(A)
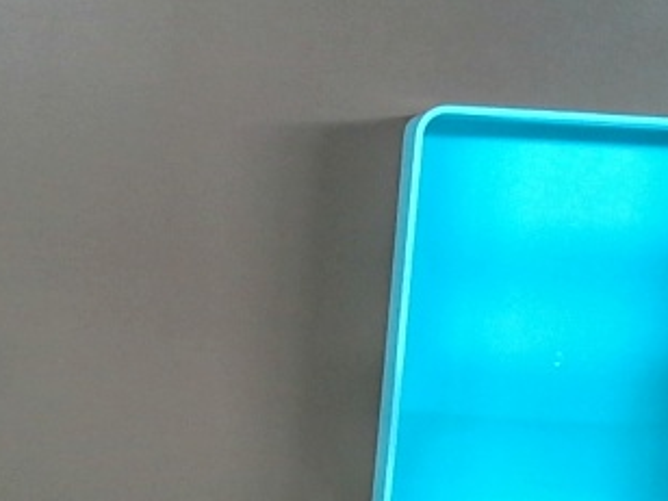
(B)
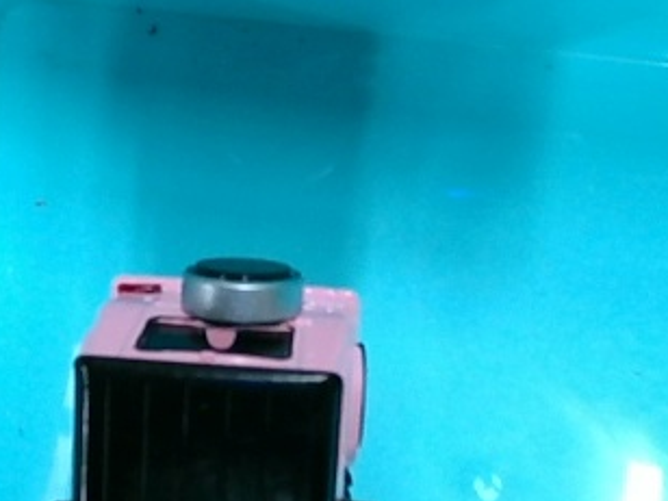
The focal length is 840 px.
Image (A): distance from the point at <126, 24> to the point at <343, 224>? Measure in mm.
I get 171 mm.
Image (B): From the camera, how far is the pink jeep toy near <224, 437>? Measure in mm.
Estimated at 141 mm.
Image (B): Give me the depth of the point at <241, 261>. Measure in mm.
Estimated at 162 mm.
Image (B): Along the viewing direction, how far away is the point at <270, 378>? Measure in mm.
Its depth is about 139 mm.
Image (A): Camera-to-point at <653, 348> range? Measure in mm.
The point at <653, 348> sits about 532 mm away.
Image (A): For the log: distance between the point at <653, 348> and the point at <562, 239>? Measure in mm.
I get 91 mm.
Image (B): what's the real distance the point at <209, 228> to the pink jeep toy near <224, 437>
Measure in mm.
Straight line: 80 mm.
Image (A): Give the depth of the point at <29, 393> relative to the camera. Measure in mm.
About 511 mm.
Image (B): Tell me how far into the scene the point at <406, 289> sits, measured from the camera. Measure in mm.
That's 209 mm.
